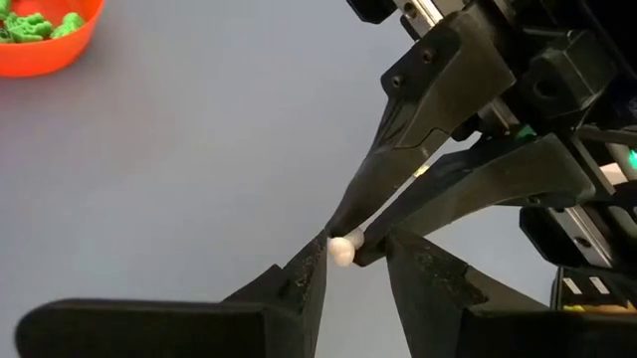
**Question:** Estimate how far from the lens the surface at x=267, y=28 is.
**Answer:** About 13.4 in.

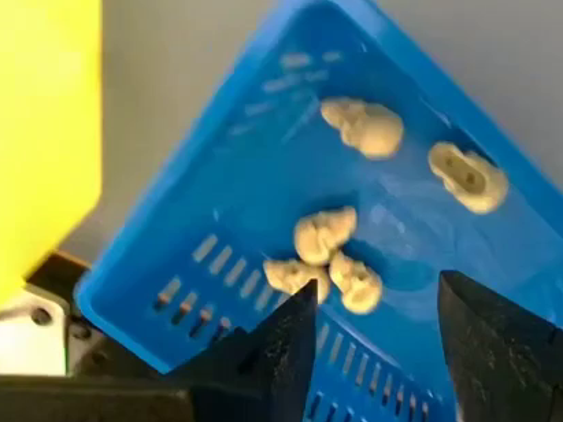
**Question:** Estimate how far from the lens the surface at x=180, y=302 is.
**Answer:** About 5.8 in.

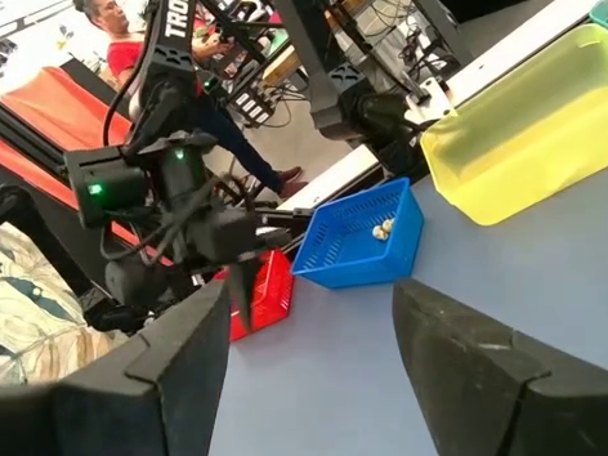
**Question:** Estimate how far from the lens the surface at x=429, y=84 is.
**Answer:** About 25.5 in.

